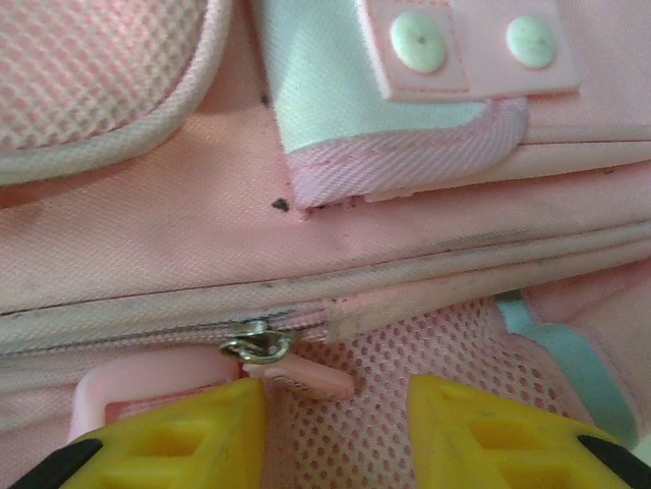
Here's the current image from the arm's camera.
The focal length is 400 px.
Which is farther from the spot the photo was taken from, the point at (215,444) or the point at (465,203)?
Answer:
point at (465,203)
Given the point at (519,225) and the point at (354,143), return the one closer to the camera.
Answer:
point at (354,143)
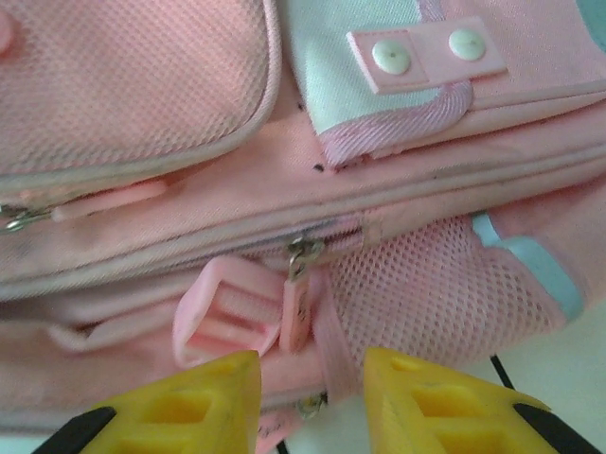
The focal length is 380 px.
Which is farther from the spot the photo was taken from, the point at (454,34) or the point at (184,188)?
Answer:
point at (454,34)
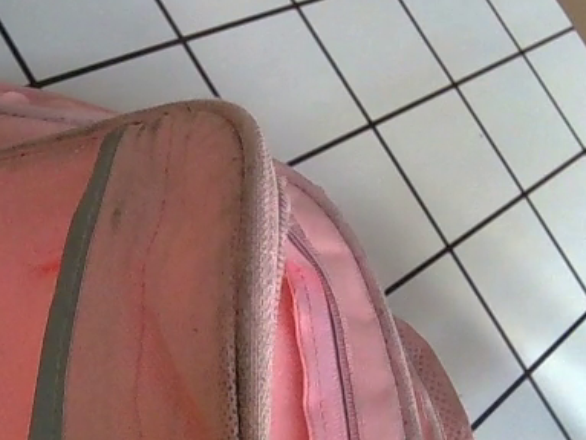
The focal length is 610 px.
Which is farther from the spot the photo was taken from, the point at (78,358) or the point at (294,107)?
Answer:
point at (294,107)
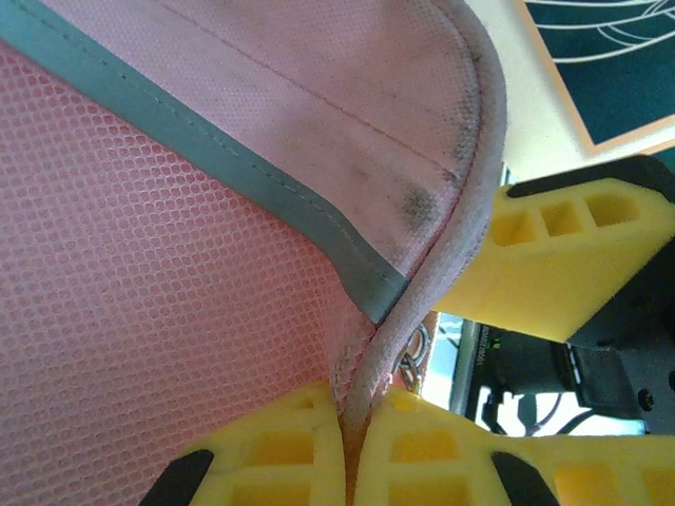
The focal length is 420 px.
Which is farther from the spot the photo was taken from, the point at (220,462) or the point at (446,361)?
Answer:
point at (446,361)
